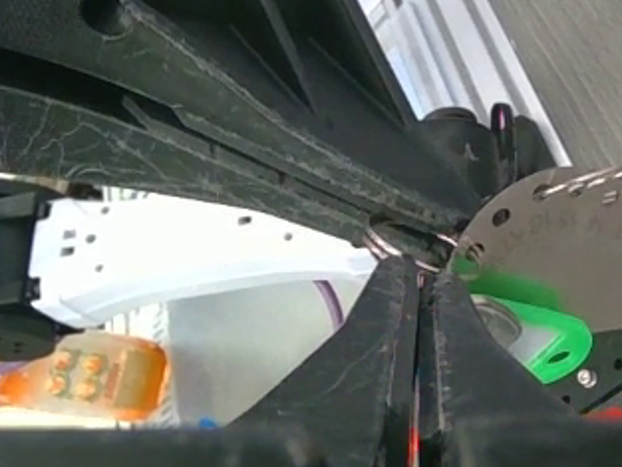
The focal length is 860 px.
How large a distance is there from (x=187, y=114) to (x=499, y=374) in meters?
0.093

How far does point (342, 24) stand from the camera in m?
0.198

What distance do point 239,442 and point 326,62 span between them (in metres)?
0.167

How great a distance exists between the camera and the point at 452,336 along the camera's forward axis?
10.7 centimetres

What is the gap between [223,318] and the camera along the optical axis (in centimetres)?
81.3

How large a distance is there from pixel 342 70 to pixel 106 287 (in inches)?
12.47

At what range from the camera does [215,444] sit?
0.036 m

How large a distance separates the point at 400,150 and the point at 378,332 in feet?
0.229

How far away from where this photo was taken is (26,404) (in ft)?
2.569

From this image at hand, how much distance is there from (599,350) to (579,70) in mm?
188

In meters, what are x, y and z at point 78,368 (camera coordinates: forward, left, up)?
(0.799, 0.199, -0.117)

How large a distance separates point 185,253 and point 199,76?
0.310 metres

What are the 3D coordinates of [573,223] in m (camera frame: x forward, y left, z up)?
(0.161, -0.051, 0.002)

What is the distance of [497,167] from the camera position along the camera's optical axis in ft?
1.454

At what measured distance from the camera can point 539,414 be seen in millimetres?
81

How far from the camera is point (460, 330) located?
11.0 cm

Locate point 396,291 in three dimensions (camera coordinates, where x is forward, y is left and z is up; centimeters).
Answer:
(12.9, -1.3, -0.9)

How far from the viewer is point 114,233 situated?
484 millimetres
